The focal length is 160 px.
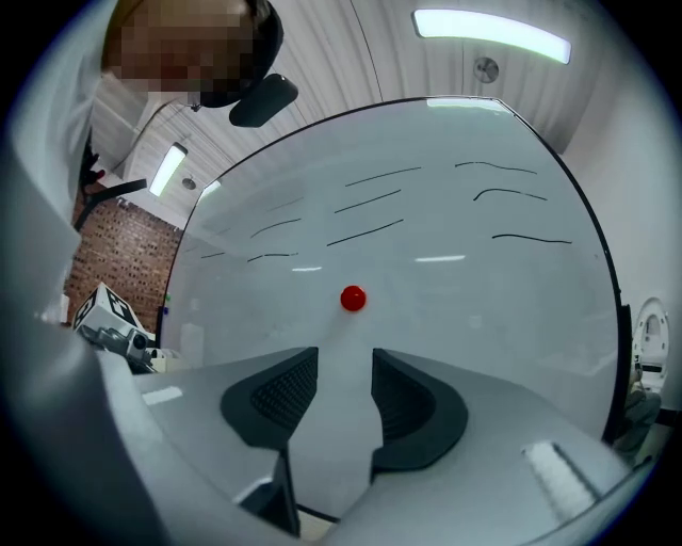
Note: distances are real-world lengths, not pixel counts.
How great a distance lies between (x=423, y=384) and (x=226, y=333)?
0.974 ft

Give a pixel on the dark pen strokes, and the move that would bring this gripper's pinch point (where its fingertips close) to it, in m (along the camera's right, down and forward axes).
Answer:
(367, 233), offset (0.037, -0.100, 0.085)

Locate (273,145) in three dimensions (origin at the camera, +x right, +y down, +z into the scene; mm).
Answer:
(-215, -391, 403)

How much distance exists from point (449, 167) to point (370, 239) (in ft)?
0.517

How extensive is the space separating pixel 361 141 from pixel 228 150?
222.4 cm

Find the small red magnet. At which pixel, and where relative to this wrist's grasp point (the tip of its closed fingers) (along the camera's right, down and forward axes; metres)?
(354, 299), offset (0.019, -0.023, 0.063)

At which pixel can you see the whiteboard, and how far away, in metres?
[480,308], 0.124 metres

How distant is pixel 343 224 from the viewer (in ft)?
0.681

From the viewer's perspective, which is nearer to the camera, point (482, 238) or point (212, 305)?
point (482, 238)

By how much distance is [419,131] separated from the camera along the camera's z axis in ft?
0.717

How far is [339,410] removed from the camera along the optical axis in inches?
5.52

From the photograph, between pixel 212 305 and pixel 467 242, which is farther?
pixel 212 305

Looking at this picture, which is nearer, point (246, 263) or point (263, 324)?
point (263, 324)

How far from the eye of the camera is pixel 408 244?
16.9 cm

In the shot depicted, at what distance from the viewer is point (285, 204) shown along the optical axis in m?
0.268

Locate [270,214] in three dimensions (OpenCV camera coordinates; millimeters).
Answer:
(-134, -105, 275)

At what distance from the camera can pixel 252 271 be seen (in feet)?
0.808

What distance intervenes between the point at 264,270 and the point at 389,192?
0.214 metres

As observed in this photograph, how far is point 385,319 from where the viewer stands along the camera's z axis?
0.155 meters

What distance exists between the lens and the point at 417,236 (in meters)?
0.168
